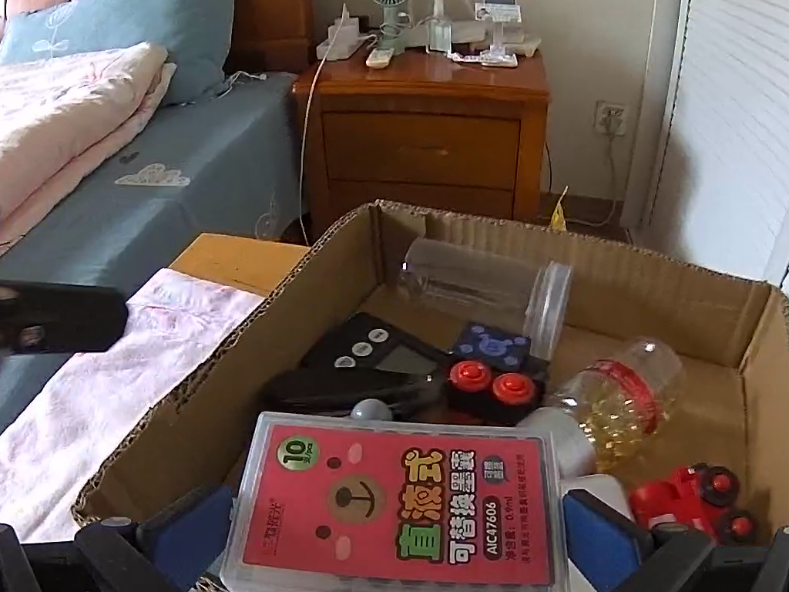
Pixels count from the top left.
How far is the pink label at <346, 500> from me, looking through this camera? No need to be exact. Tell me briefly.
Roughly 14 centimeters from the viewpoint.
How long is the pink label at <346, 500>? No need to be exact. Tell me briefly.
7 centimeters or so.
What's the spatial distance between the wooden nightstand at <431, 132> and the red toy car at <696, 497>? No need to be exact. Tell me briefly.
Close to 94 centimeters.
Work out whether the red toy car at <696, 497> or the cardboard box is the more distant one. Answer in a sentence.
I'd go with the cardboard box.
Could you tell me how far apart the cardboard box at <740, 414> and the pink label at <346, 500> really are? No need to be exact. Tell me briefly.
roughly 25 centimeters
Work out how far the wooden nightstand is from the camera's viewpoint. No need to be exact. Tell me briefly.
Around 100 centimeters.
